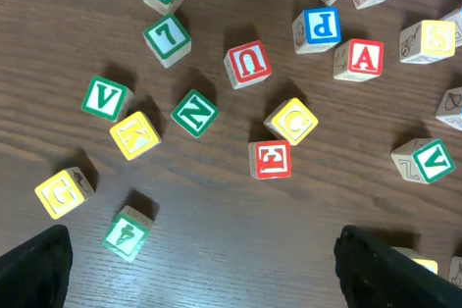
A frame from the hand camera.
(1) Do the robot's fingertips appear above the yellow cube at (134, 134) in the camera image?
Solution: no
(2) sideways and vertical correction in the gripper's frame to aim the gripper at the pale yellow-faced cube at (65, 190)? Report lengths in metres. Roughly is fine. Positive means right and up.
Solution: -0.11, -0.08
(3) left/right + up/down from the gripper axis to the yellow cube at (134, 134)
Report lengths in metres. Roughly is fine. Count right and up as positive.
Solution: -0.05, -0.04
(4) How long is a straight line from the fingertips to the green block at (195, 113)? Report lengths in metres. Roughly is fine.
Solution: 0.17
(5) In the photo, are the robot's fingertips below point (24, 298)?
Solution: no
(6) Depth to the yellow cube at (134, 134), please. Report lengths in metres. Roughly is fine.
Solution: 0.26
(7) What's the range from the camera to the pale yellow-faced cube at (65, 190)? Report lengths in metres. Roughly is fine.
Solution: 0.25
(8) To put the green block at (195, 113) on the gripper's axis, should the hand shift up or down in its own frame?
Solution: down
